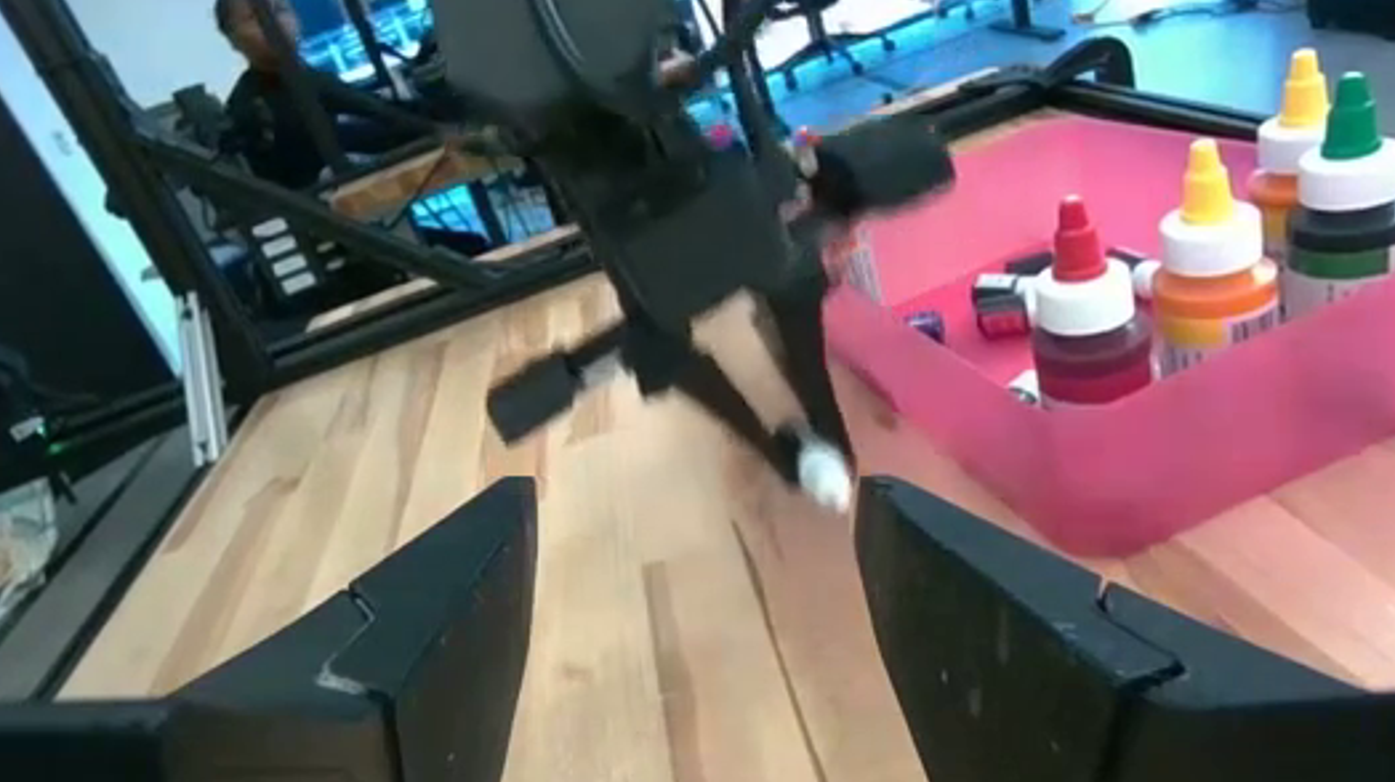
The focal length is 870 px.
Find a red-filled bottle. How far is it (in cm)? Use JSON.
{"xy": [1090, 325], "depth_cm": 27.5}
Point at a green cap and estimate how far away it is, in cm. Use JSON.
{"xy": [1356, 136], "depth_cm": 27.0}
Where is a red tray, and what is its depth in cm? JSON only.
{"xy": [1119, 472], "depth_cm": 27.0}
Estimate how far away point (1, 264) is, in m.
3.399
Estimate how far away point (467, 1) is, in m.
0.224
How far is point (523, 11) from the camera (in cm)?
22.5
